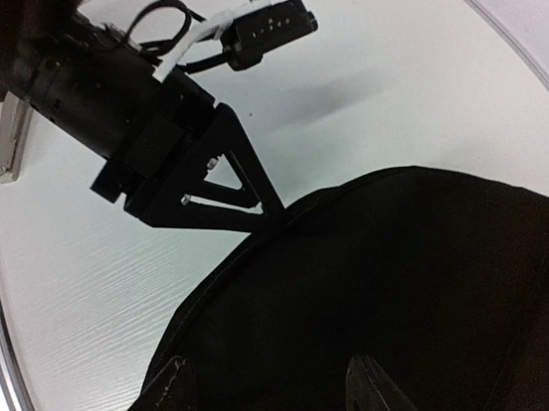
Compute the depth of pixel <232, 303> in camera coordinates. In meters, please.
0.185m.

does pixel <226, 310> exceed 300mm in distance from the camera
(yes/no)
No.

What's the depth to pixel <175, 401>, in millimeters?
82mm.

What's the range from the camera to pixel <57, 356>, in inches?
10.2in.

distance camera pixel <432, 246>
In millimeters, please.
186mm.

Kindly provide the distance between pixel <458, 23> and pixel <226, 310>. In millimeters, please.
458mm.

